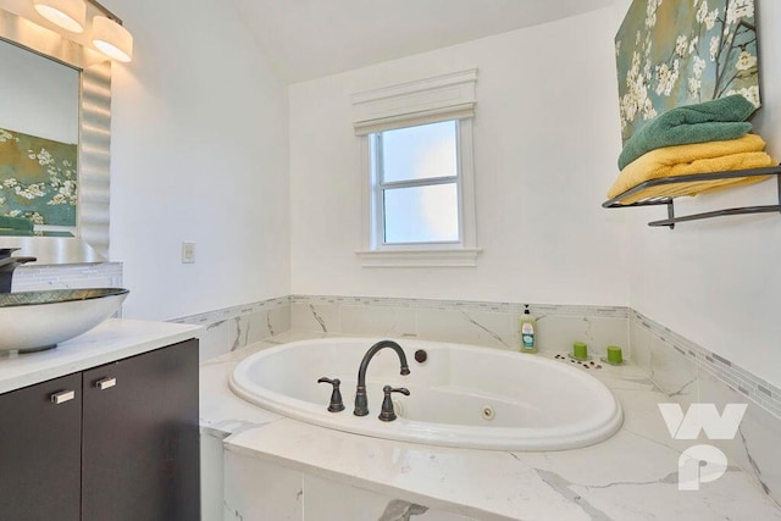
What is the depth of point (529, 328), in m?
1.821
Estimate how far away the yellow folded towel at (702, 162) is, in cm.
77.5
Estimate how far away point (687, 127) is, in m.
0.776
